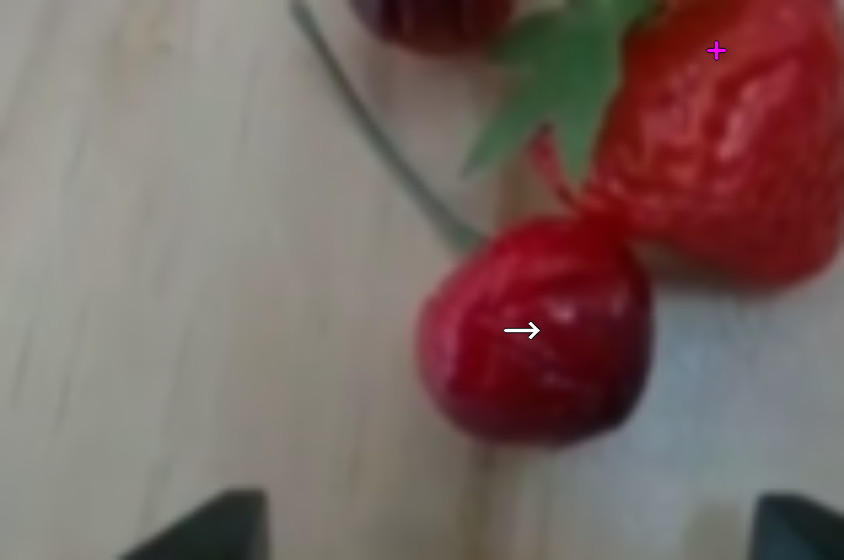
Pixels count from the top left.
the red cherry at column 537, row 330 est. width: 23 mm
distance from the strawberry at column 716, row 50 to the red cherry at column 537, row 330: 29 mm
